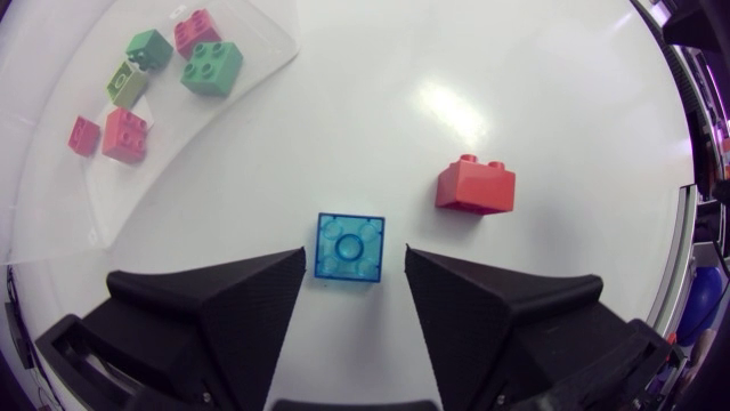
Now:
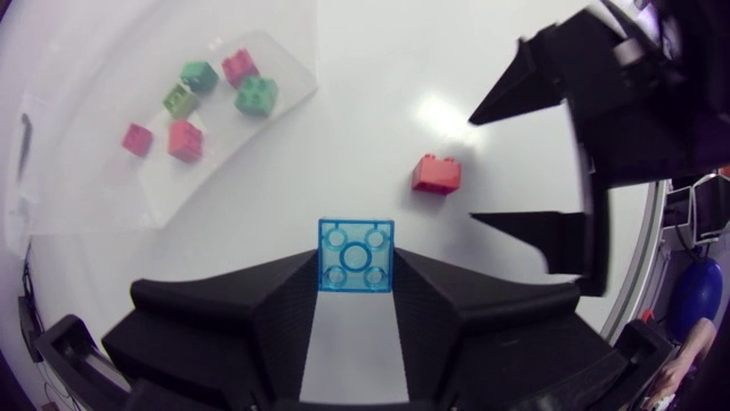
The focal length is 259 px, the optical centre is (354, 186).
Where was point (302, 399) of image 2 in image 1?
out of view
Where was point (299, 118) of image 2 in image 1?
[271, 97]
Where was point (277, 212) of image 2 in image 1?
[237, 236]
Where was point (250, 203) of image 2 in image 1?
[202, 221]
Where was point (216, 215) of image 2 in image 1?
[163, 234]
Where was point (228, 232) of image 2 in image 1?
[178, 258]
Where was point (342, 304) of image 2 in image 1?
[331, 364]
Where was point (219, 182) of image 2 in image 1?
[166, 189]
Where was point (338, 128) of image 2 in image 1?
[326, 111]
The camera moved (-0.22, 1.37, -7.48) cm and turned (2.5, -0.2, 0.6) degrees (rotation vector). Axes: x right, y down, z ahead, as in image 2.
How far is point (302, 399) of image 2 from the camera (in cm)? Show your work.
Same point in image 1: out of view, so can't triangulate
Depth by eye ≈ 17.6 cm
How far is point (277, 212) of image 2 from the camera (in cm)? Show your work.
Same point in image 1: (237, 236)
Lens distortion: too large to triangulate
Depth by eye ≈ 21.2 cm
